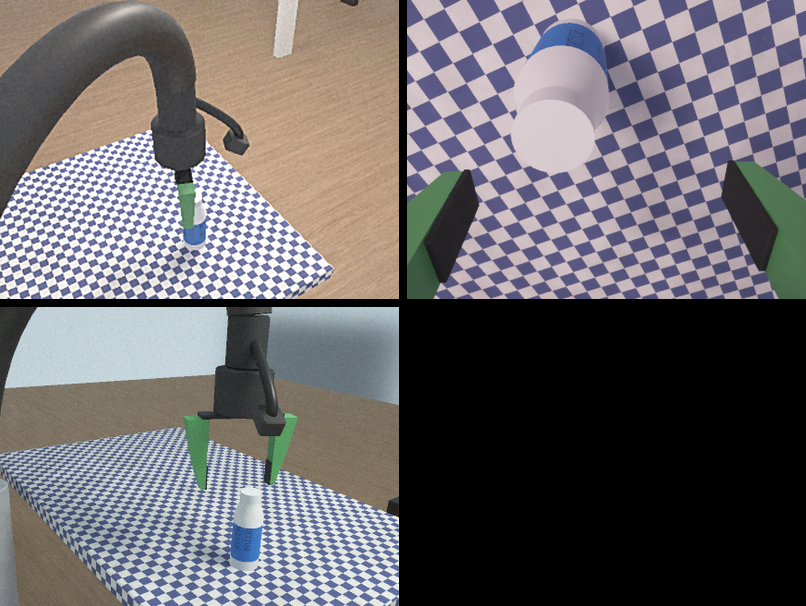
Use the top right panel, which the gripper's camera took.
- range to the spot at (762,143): 264mm.
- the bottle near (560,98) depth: 118mm.
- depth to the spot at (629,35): 221mm.
